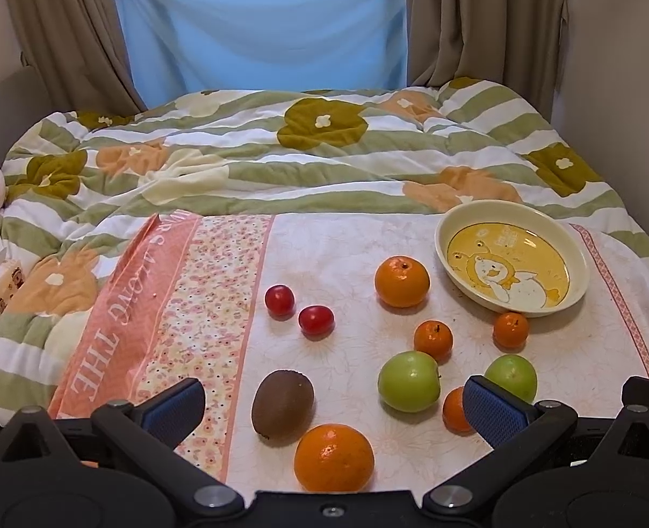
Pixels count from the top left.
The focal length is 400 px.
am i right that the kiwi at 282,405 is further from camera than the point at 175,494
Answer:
yes
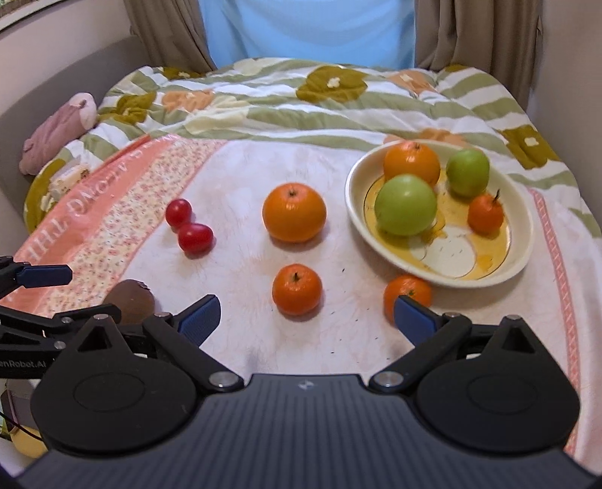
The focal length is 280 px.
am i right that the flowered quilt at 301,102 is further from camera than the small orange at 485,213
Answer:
yes
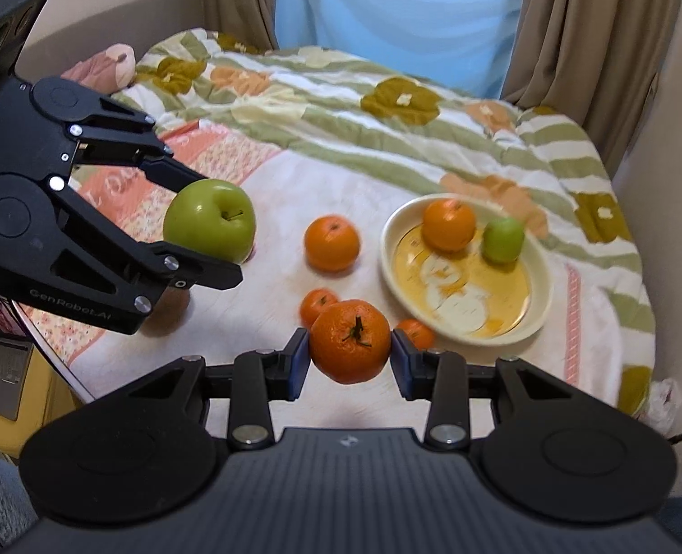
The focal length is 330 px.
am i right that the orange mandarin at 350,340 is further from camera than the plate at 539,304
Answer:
no
